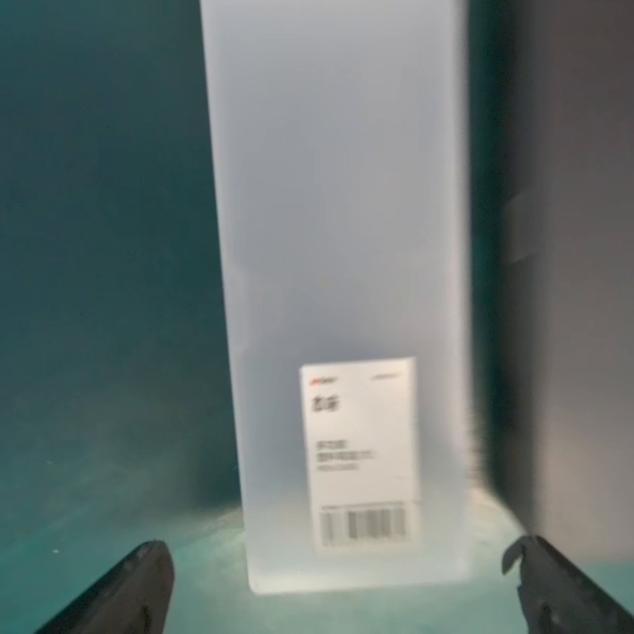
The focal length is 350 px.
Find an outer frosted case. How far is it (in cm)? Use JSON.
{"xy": [335, 82], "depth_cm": 9.7}
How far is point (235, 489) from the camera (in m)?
0.129
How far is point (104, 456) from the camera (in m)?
0.128
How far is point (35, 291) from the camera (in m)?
0.122
